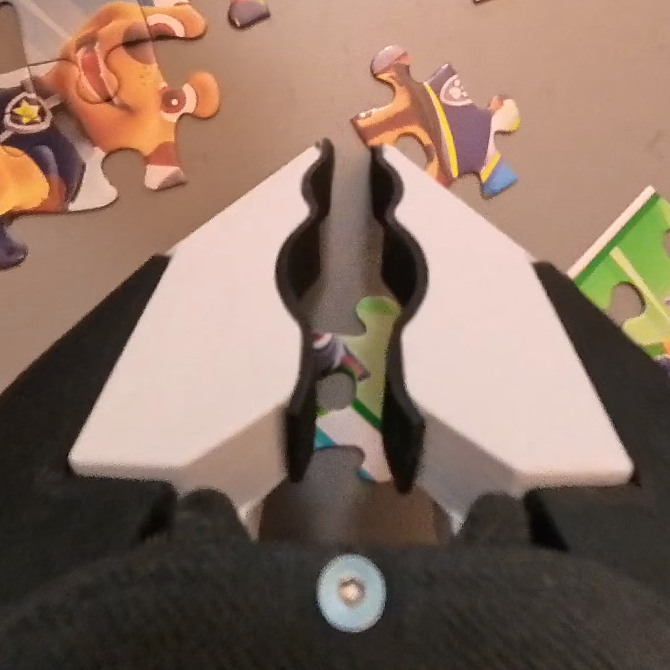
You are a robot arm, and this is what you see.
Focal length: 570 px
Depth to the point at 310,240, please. 10.3 cm
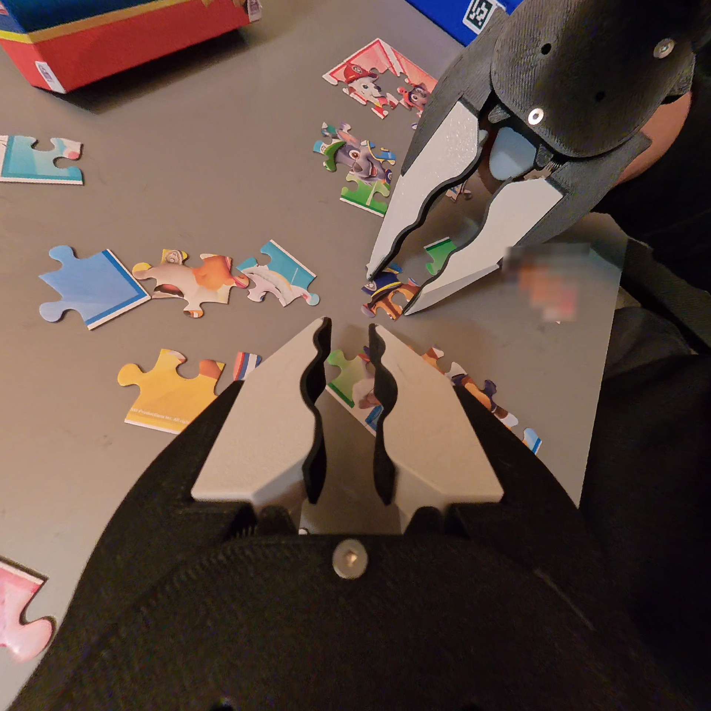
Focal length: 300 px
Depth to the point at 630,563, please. 19.8 cm
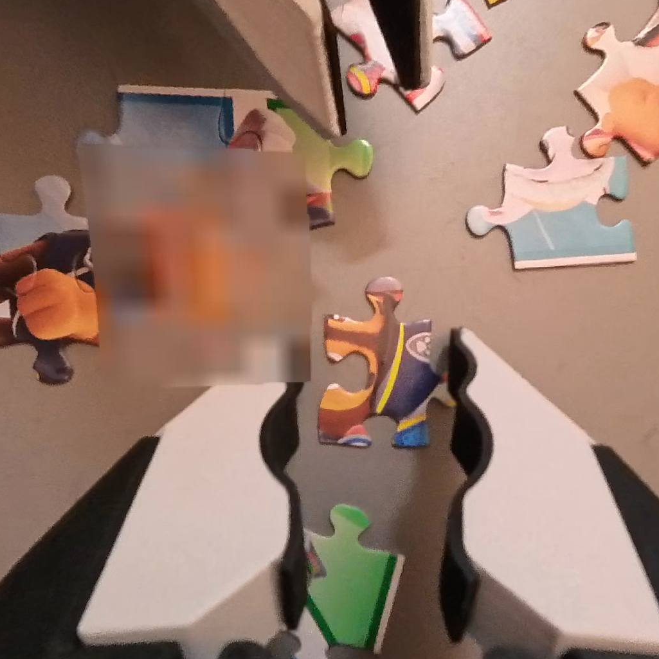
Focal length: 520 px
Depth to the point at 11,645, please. 6.1 cm
